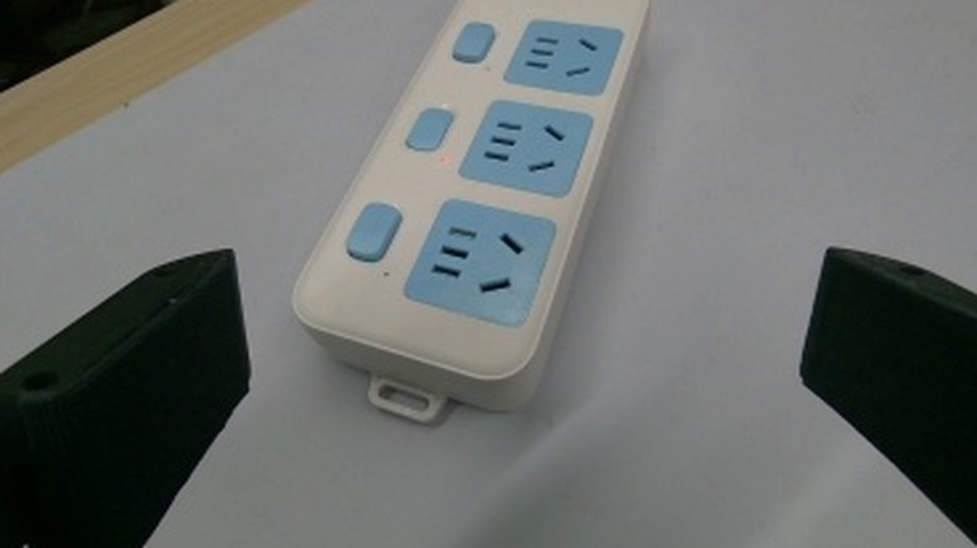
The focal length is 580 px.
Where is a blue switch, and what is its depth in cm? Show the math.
Pixel: (374, 231)
Edges: (359, 258), (387, 203)
Span in pixels = √((387 - 359)² + (258 - 203)²) = 62 px
Real span ≈ 1.8 cm
Distance = focal length × real span / span in pixels = 580 × 1.8 / 62 = 16.8 cm
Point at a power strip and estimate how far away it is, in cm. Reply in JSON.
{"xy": [477, 183], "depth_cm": 17.2}
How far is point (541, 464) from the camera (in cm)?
15.5
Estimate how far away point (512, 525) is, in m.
0.15
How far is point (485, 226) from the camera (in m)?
0.16
